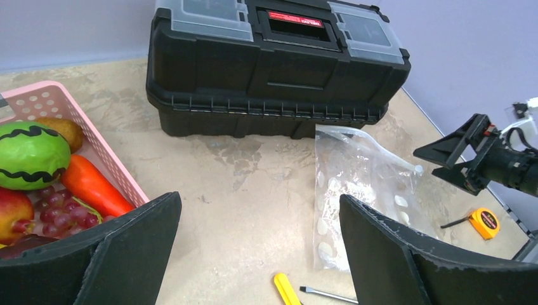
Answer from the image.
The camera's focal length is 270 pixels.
Relative to the jaws, the side-to-side position of the toolbox label at column 279, row 16 is 0.7 in right.
In the gripper's forward direction, the gap from the tips to the pink basket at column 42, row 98 measures 9.2 in.
The left-right offset of the pink basket with respect to the end effector is 12.6 in left.
Relative to the end effector, the food at column 34, row 147 falls on the left.
The forward distance from the fingertips along the gripper's axis to the dark red apple at column 16, row 203 is 3.3 in.
Along the tool axis, the food at column 34, row 147 sits beyond the tool tip by 4.9 in.
